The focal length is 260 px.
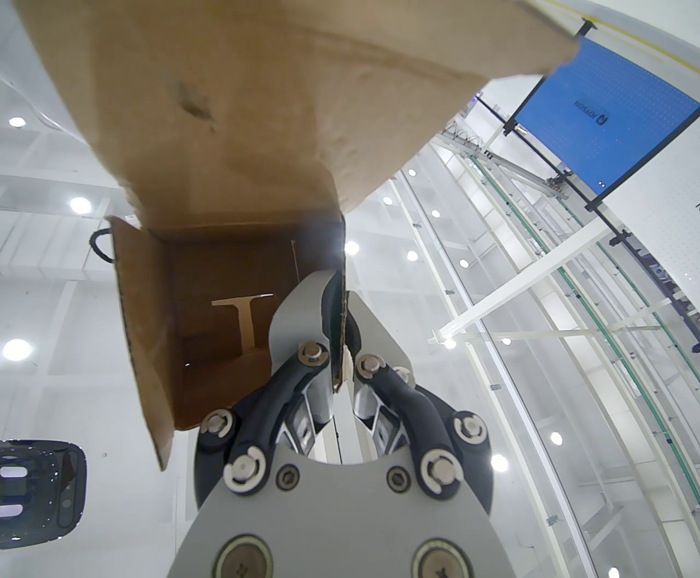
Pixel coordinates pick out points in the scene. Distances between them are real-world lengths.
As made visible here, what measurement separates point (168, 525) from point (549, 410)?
6445 mm

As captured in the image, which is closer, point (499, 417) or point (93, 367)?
point (499, 417)

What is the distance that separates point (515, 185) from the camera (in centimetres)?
641.4

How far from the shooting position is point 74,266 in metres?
5.190

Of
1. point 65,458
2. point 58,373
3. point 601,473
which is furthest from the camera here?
point 58,373

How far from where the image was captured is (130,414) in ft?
14.534

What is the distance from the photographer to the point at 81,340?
4823 mm

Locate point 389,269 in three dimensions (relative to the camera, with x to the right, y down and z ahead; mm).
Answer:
(970, -533, 5261)

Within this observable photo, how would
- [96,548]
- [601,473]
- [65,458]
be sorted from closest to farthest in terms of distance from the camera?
[65,458] < [96,548] < [601,473]

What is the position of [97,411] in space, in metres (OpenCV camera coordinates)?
(-4.322, 2.034, 4.345)

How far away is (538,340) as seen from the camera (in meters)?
4.760

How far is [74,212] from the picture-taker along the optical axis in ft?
18.736

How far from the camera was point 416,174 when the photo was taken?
266.43 inches

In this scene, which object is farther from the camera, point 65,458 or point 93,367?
point 93,367

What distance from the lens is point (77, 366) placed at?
460.7 centimetres

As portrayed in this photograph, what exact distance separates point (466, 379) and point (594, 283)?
11.281 ft

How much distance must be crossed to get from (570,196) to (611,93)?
14.790 ft

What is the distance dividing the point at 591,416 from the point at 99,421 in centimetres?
846.4

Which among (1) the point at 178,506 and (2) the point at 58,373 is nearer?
(1) the point at 178,506

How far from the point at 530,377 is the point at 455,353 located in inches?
54.49

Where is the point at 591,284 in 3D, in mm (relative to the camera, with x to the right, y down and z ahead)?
(5002, -229, 4954)

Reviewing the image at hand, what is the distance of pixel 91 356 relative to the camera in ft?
15.536

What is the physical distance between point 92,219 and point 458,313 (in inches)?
324.08
